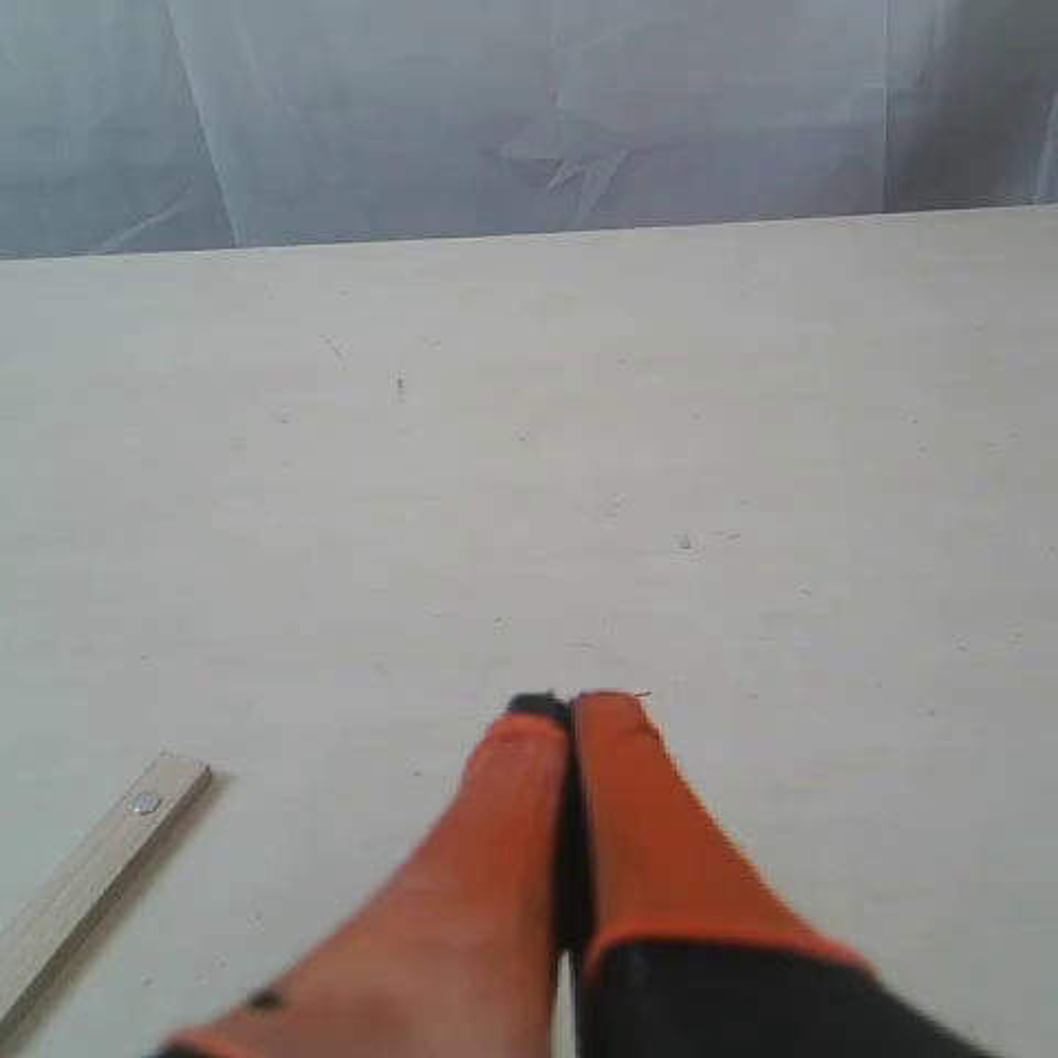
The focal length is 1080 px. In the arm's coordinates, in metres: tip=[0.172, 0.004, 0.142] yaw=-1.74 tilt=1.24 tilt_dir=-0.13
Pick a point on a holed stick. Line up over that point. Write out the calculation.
Holed stick: at (73, 907)
Where the gripper would land: below the picture
Offset right in the picture ≈ -0.152 m
Offset up in the picture ≈ 0.087 m
Picture right, in the arm's axes = (cos(yaw), sin(yaw)) = (cos(-1.74), sin(-1.74)) = (-0.168, -0.986)
Picture up, in the arm's axes = (-sin(yaw), cos(yaw)) = (0.986, -0.168)
Move = offset right · picture right + offset up · picture up = -0.152 · (-0.168, -0.986) + 0.087 · (0.986, -0.168) = (0.111, 0.135) m
New position = tip + move = (0.172, 0.004) + (0.111, 0.135) = (0.283, 0.139) m
Length of the move = √(0.111² + 0.135²) = 0.175 m
Lined up already (within 0.02 m)? 0.175 ≥ 0.02, so no
